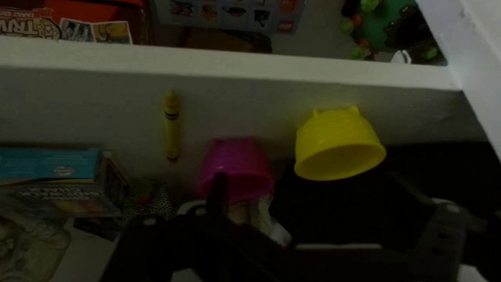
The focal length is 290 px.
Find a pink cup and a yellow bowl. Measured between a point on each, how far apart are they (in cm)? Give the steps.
Pink cup: at (235, 157), depth ≈ 21.5 cm
Yellow bowl: at (339, 149), depth ≈ 19.6 cm
Difference across the image ≈ 7.3 cm
Depth difference = 21.5 - 19.6 = 1.9 cm
Distance = sqrt(difference across the image^2 + depth difference^2) = sqrt(7.3^2 + 1.9^2) = 7.5 cm
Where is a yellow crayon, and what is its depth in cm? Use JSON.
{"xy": [171, 107], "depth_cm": 17.7}
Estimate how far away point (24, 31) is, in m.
0.316
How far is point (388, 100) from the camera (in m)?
0.198
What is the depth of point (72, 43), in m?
0.159
